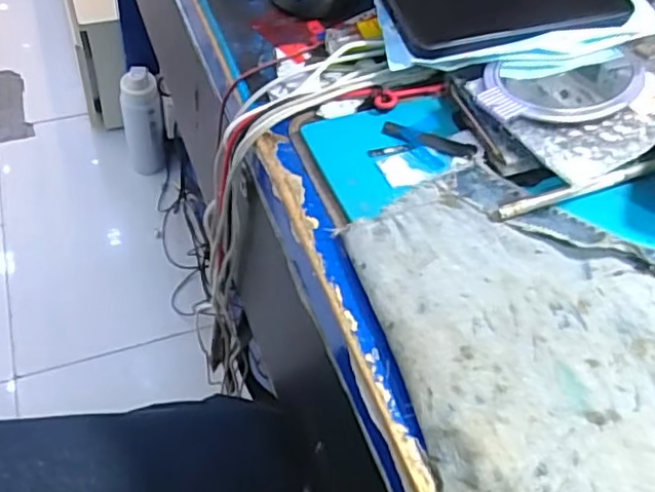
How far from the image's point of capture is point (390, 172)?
39.6 cm

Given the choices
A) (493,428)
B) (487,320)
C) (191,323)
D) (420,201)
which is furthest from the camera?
(191,323)

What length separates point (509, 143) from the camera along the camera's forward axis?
402 mm

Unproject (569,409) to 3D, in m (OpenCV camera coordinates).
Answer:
(0.113, 0.075, 0.328)

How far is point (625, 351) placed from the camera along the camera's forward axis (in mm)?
352

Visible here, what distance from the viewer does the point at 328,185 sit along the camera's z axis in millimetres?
389

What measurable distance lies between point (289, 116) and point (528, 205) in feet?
0.520

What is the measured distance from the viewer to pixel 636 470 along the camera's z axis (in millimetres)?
318

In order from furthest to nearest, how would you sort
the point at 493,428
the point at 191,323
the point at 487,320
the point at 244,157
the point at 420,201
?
the point at 191,323 > the point at 244,157 > the point at 420,201 > the point at 487,320 > the point at 493,428

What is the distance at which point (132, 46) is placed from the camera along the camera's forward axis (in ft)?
4.044

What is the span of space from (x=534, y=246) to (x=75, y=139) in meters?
1.404

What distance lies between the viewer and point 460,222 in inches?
15.03

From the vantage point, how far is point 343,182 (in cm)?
38.8

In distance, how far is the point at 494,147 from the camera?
40.6 cm

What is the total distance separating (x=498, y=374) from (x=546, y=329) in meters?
0.042

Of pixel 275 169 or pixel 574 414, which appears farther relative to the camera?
pixel 275 169

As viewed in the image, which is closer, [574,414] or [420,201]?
[574,414]

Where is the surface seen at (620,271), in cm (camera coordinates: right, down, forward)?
(16.2, 1.1, 37.8)

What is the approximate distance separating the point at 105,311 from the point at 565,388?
160.2cm

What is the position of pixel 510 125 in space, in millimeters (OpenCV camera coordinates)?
(109, -74, 388)

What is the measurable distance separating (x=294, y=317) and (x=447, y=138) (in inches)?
10.55

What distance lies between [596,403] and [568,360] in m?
0.023
